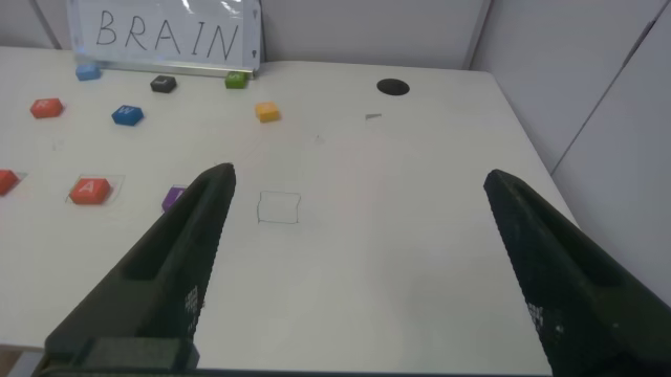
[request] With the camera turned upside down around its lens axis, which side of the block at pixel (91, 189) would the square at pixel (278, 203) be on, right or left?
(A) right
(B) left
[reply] (B) left
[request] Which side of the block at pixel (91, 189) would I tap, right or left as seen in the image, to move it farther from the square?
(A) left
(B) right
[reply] (B) right
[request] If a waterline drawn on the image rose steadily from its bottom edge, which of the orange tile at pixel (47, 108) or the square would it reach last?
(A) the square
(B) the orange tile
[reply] (B) the orange tile
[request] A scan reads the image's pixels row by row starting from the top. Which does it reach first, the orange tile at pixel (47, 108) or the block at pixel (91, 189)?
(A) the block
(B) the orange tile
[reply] (B) the orange tile
